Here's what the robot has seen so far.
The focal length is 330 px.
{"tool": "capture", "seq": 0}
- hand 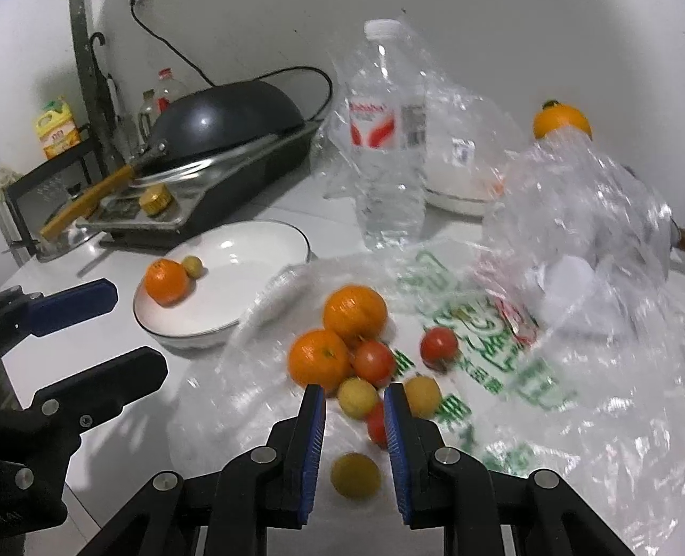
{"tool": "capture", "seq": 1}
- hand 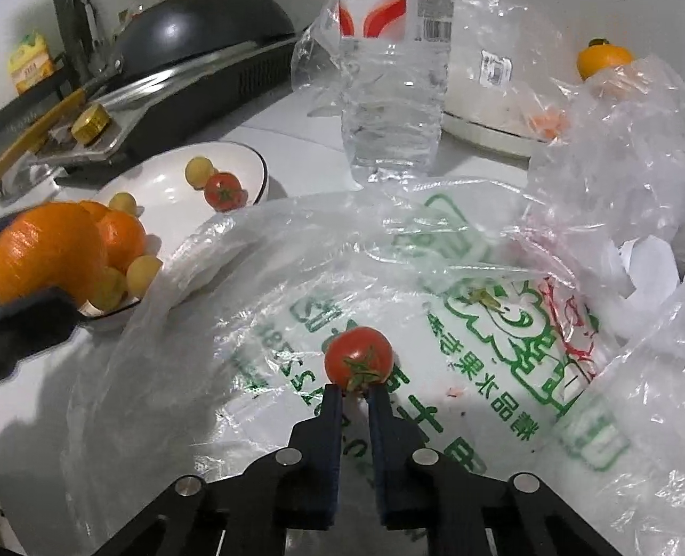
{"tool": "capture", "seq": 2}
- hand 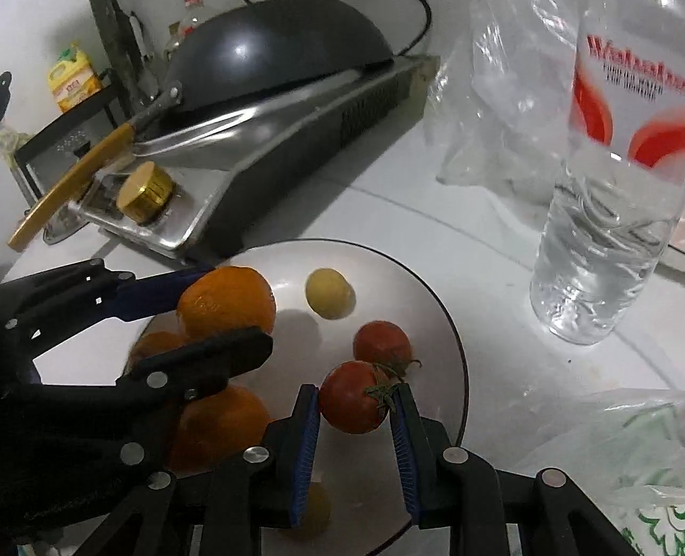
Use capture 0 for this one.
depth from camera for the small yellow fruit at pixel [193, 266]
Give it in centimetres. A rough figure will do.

about 31cm

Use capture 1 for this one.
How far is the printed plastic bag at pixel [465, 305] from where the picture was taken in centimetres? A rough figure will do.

about 16cm

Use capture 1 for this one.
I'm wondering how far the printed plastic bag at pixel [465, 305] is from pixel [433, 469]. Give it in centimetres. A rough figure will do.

about 11cm

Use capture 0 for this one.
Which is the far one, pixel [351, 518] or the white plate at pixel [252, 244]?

the white plate at pixel [252, 244]

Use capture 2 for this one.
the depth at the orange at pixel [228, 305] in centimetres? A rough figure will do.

about 12cm

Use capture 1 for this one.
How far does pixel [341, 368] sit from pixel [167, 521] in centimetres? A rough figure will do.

about 8cm

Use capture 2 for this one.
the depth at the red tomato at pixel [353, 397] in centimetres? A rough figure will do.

about 11cm

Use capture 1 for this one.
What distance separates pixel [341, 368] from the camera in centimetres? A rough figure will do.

about 12cm

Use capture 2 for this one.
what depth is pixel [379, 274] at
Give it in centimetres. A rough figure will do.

about 17cm

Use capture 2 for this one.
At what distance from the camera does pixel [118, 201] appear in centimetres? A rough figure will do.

about 18cm

